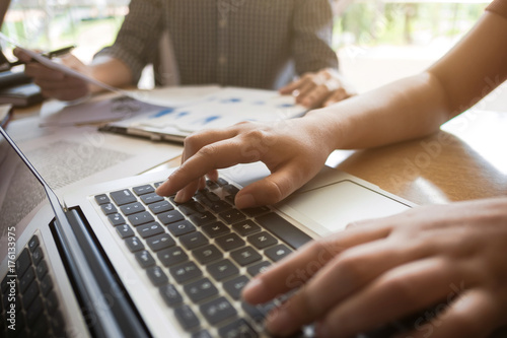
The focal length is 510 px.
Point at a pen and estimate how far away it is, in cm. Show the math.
Pixel: (49, 55)
Edge pixels: (10, 65), (75, 47)
Apparent span = √((75 − 10)² + (65 − 47)²) = 67 px
Physical span ≈ 11.0 cm
Depth = focal length × physical span / apparent span = 510 × 11.0 / 67 = 83.7 cm
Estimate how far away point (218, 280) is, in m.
0.385
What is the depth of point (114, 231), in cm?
45.2
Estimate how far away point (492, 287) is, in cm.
34.7
